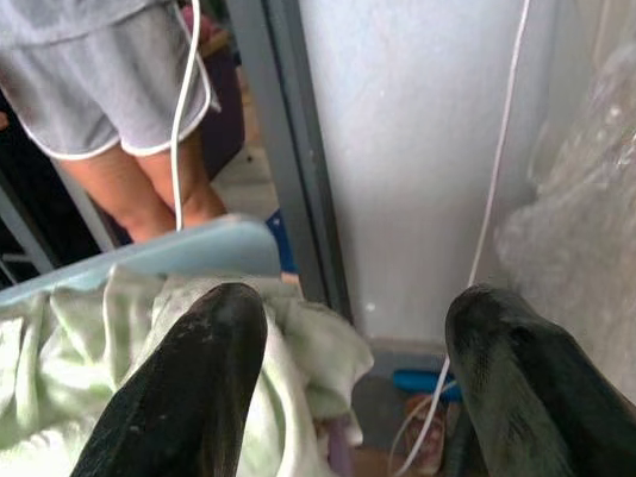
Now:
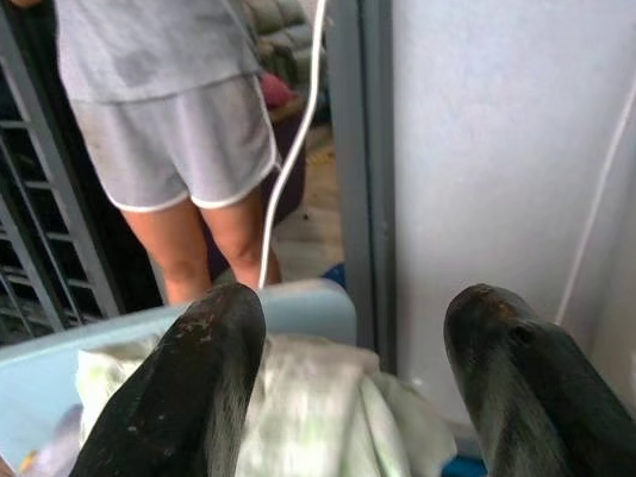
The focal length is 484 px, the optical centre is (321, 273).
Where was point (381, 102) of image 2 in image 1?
[286, 19]
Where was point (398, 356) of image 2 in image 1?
[348, 285]
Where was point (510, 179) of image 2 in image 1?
[431, 87]
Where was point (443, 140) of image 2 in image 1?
[358, 54]
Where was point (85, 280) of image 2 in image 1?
[21, 252]
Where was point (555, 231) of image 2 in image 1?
[482, 136]
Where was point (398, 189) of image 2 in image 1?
[321, 113]
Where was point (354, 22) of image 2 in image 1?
out of view
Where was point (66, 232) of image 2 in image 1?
out of view
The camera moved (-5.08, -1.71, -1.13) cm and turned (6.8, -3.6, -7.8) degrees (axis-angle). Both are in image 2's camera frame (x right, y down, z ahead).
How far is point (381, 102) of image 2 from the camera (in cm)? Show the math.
Match in image 1: (286, 19)
Lens distortion: small
Corrected for the turn = (286, 19) rotated by (-6.8, 3.6, 7.8) degrees = (347, 88)
Shift in x = 347 - 381 = -34 px
Pixels from centre = 347 - 321 = 26 px
Depth = (focal length * move right - pixels from centre * move ahead) / shift = (484 * (-5.08) - 26 * (-1.13)) / (-34) = (-2458.72 - (-29.38)) / (-34) = -2429.34 / (-34) = 71.5 cm
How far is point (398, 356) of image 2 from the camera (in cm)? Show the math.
Match in image 1: (348, 285)
Lens distortion: small
Corrected for the turn = (348, 285) rotated by (-6.8, 3.6, 7.8) degrees = (373, 349)
Shift in x = 373 - 398 = -25 px
Pixels from centre = 373 - 321 = 52 px
Depth = (focal length * move right - pixels from centre * move ahead) / shift = (484 * (-5.08) - 52 * (-1.13)) / (-25) = (-2458.72 - (-58.76)) / (-25) = -2399.96 / (-25) = 96.0 cm
